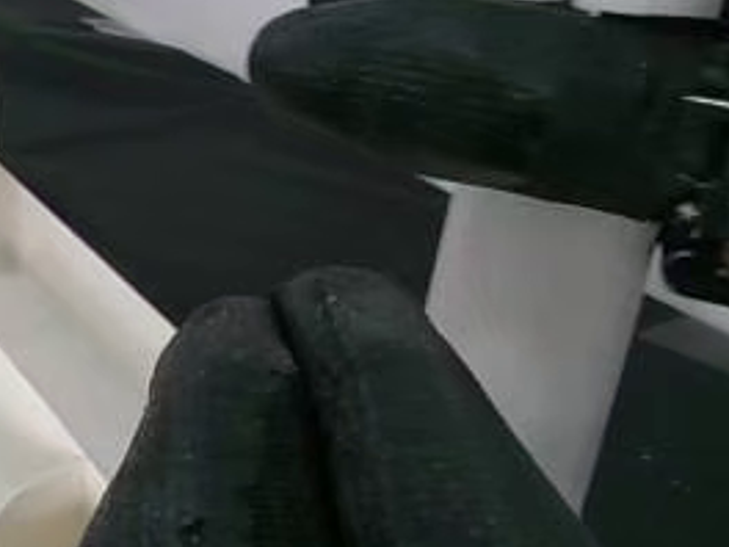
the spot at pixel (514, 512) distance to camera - 6.5 cm.
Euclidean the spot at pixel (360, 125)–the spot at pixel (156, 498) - 9.5 cm.
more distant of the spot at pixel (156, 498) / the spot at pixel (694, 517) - The spot at pixel (694, 517).
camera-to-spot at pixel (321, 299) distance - 8.6 cm.
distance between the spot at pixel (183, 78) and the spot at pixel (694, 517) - 41.4 cm.
